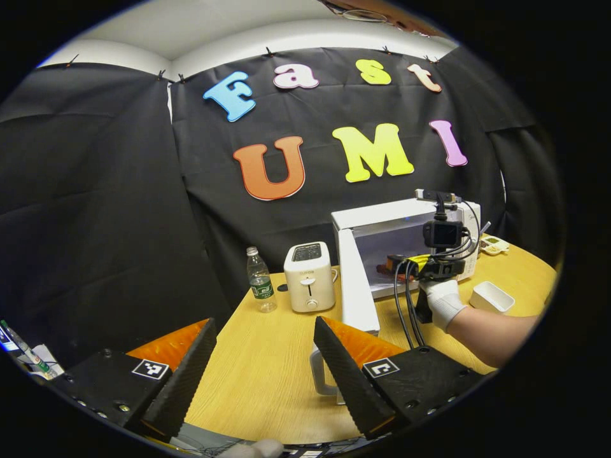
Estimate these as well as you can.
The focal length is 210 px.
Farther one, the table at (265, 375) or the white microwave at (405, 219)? the white microwave
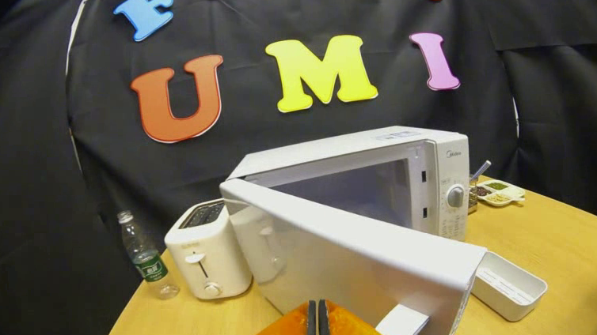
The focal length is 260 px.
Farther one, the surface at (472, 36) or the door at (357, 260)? the surface at (472, 36)
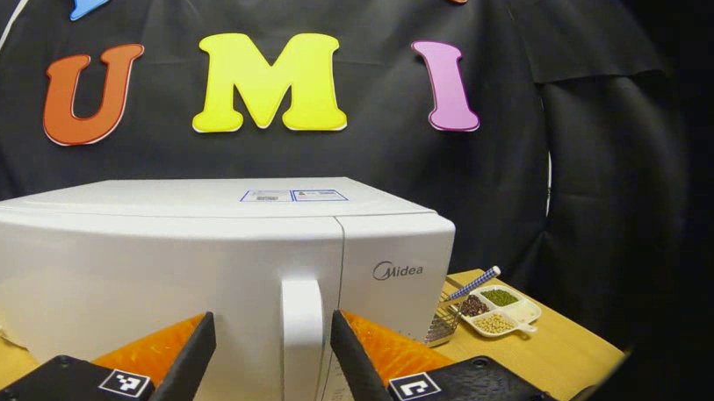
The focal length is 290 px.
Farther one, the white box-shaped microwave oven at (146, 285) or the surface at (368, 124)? the surface at (368, 124)
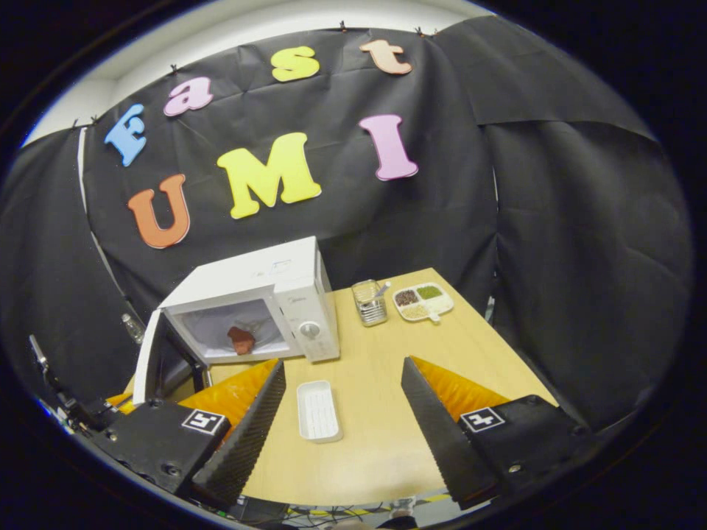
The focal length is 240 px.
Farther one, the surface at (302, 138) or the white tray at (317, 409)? the surface at (302, 138)
